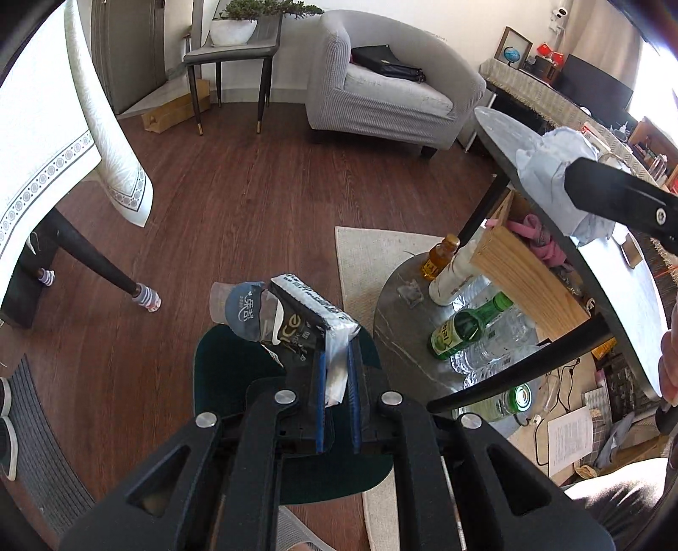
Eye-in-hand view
Compare the depth of the dark bin @ (237, 373) and the small bottle @ (440, 258). Which is farther?
Answer:
The small bottle.
Please tell me the depth of the flattened tissue pack @ (304, 322) as seen from the camera. In cm, please.
Answer:
13.1 centimetres.
how far away is the spot at pixel (313, 274) from the camera in this shot
In cm, please.
Answer:
68.7 centimetres.
Is the spot at pixel (324, 90) farther from the camera than the spot at pixel (469, 333), or is it the other way around?
Answer:
The spot at pixel (324, 90).
So which is further, the spot at pixel (217, 375) or the spot at pixel (145, 410)?
Answer:
The spot at pixel (145, 410).
The spot at pixel (341, 60) — depth (cm)?
Answer:
66.7 centimetres.
